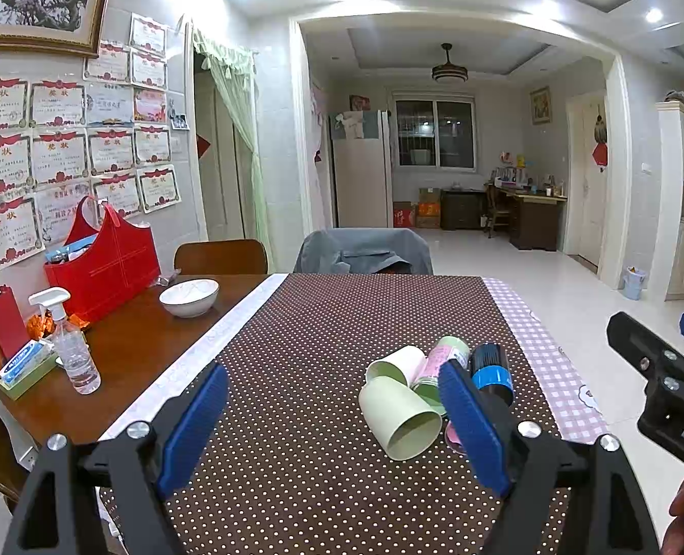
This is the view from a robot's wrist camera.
As for point (192, 51) and point (547, 301), the farther away is point (547, 301).
The depth at point (293, 234) is 265 centimeters.
Point (232, 276) has a depth from the camera of 104 centimeters.
Seen from the camera, point (566, 296) lies at a depth of 230 centimeters.
From the viewpoint of this photo, point (433, 139) is 473 centimeters away.
Point (142, 264) is at a depth of 95 centimeters.
